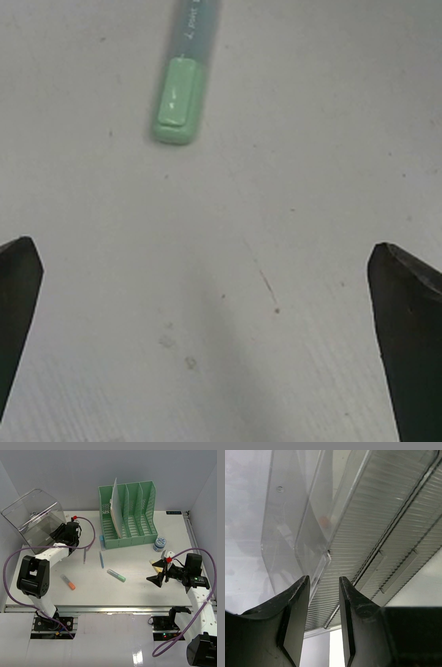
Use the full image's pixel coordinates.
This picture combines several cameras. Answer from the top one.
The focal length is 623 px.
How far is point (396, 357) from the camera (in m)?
0.128
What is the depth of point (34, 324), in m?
0.299
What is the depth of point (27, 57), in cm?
35.6
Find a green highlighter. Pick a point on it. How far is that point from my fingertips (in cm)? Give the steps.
Where the fingertips would meet: pixel (202, 259), depth ≈ 14.9 cm
Green highlighter: pixel (181, 54), depth ≈ 34.4 cm
Forward = object depth − fingertip depth = 34.4 − 14.9 = 19.5 cm
Right of the fingertips ≈ -2.0 cm
Down from the fingertips ≈ -9.1 cm
Total distance = √(forward² + right² + down²) = √(19.5² + (-2.0)² + (-9.1)²) = 21.6 cm
